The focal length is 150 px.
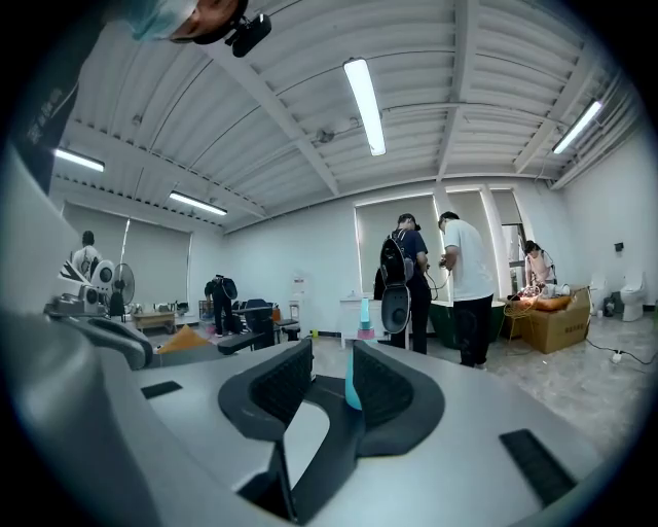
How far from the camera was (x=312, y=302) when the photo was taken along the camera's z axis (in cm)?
320.6

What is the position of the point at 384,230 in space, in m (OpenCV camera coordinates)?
(1.059, -0.653, 2.945)

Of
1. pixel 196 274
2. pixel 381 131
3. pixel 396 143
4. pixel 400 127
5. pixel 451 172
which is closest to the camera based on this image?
pixel 381 131

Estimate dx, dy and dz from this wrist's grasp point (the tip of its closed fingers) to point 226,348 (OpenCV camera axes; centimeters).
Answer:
(-20.5, 12.2, 15.1)

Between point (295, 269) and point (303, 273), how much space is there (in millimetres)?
233

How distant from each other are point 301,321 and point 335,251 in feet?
5.300

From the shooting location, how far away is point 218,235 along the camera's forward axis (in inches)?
165.44

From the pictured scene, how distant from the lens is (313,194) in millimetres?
3230

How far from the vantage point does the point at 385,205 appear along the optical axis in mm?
2979

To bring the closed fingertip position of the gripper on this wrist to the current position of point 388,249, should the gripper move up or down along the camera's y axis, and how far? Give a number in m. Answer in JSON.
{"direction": "up", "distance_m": 0.189}

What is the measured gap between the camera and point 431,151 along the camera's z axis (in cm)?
200.0

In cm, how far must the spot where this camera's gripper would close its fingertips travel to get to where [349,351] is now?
261.1

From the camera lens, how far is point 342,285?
3.039 meters

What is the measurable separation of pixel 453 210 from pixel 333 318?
3.219m

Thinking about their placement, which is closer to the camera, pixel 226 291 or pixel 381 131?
pixel 381 131

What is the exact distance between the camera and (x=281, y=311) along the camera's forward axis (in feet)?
11.269

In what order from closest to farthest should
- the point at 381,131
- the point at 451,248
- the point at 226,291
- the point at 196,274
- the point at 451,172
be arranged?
the point at 451,248 < the point at 381,131 < the point at 451,172 < the point at 226,291 < the point at 196,274

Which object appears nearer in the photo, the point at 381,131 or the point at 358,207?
the point at 381,131

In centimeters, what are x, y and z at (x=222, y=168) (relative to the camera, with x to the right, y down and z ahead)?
(-181.9, -159.3, 205.0)

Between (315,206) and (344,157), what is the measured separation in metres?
1.372

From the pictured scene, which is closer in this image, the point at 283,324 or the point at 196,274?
the point at 283,324

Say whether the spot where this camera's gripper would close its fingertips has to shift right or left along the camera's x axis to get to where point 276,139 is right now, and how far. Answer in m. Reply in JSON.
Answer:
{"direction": "left", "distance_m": 0.751}

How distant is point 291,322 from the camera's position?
2.546 m

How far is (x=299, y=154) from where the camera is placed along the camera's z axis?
6.910 ft

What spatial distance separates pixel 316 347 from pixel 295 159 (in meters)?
3.207

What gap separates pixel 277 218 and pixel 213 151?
86.11 inches

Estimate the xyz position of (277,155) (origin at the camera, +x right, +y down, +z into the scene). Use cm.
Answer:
(-83.4, -166.4, 205.5)
